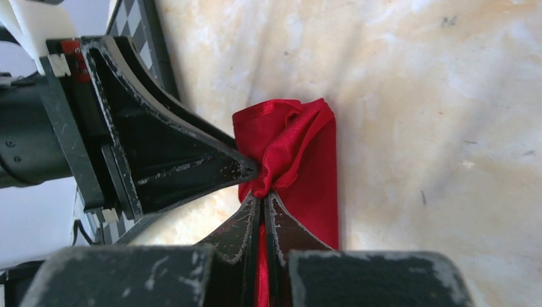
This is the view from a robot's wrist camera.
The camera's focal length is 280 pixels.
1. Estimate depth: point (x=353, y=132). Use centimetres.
About 16.2 cm.
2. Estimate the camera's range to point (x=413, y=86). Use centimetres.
About 13.8 cm.
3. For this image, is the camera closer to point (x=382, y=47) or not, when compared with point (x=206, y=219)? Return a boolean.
True
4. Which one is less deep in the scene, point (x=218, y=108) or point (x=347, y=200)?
Point (x=347, y=200).
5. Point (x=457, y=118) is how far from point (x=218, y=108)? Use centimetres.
About 19.0 cm.
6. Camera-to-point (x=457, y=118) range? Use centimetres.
About 12.5 cm.
